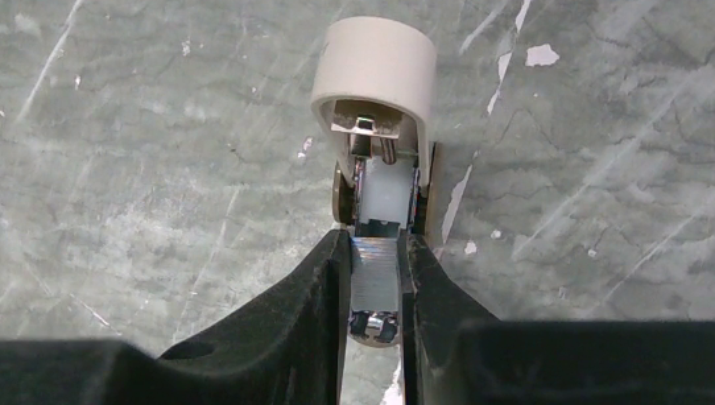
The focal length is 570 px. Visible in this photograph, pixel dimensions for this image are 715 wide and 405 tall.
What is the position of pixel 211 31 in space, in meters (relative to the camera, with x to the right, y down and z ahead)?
(-0.044, -0.052, 0.173)

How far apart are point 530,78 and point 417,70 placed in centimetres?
7.1

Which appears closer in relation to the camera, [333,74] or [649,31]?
[333,74]

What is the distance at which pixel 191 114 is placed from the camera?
0.592 ft

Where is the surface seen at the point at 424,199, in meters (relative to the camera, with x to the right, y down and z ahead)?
(0.018, -0.001, 0.150)

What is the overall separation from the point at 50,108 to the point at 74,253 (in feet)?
0.16

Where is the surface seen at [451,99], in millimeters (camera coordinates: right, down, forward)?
(28, -30, 165)

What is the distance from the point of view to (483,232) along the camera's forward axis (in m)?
0.17

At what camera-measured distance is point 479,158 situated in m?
0.17

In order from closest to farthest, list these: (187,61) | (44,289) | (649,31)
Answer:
(649,31) → (187,61) → (44,289)

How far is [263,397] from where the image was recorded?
55mm

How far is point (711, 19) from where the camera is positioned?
147 millimetres

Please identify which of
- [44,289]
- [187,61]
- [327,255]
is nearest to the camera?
[327,255]

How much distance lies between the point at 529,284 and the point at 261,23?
0.370ft

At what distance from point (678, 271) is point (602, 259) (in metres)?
0.02

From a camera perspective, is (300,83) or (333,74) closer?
(333,74)

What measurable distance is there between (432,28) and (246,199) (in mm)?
78

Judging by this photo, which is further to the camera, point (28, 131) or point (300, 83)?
point (28, 131)

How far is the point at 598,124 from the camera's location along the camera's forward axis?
159 millimetres

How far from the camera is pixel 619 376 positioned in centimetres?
3.2

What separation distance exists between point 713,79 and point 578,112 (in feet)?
0.12

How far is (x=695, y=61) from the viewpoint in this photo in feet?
0.49

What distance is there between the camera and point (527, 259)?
172mm
